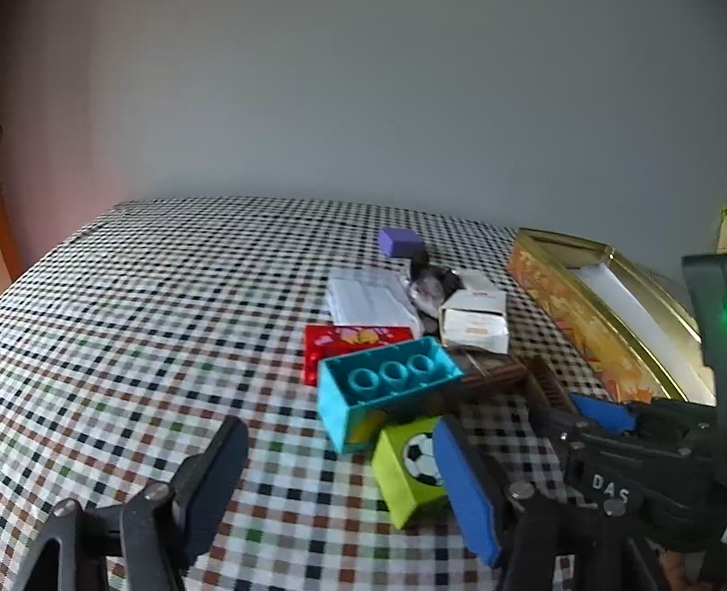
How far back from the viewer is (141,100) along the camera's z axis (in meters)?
0.413

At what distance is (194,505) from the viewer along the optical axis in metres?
0.063

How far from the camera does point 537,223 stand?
1.773 feet

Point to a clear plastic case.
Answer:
(369, 301)

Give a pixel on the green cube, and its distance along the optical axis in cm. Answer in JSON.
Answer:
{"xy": [408, 468], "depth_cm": 13.1}

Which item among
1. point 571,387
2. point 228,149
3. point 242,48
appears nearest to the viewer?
point 571,387

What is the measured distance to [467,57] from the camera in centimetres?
40.0

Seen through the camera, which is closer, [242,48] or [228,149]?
[242,48]

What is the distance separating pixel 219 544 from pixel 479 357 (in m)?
0.186

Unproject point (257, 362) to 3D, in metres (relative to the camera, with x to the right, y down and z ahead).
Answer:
(-0.068, 0.042, 0.210)

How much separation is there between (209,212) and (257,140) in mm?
138

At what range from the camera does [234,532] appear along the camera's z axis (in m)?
0.117

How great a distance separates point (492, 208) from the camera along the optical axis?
529 millimetres

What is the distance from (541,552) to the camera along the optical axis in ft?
0.162

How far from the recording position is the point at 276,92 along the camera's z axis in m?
0.435

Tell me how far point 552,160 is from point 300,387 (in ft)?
1.752

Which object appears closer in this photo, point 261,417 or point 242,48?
point 261,417

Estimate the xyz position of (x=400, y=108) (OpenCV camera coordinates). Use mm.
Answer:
(58, -277, 451)

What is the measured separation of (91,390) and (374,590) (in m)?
0.204
